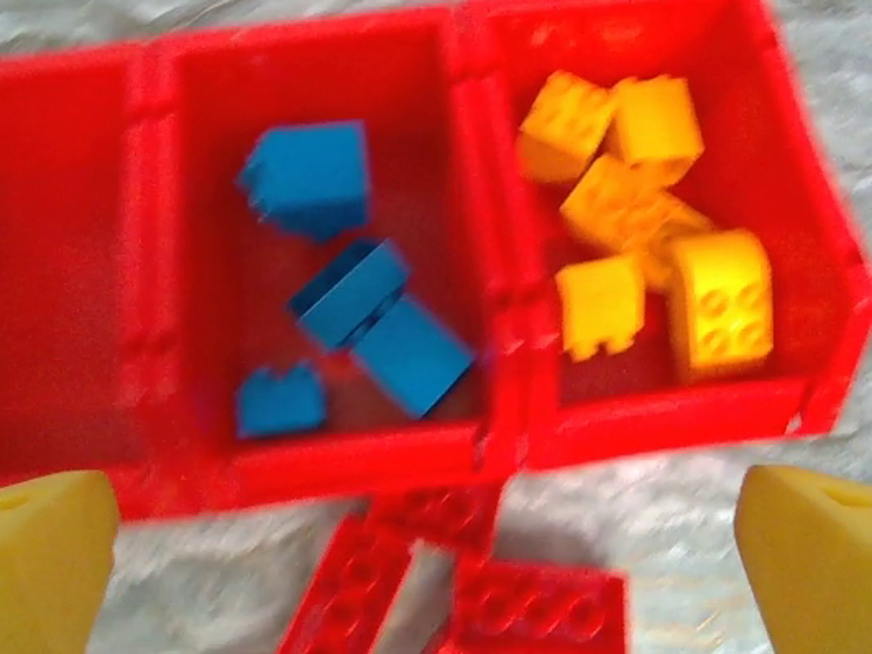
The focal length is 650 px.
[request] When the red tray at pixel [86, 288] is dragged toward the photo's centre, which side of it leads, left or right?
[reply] right
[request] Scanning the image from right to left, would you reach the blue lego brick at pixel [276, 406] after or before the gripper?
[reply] after
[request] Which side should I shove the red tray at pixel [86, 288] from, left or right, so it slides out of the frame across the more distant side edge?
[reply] left
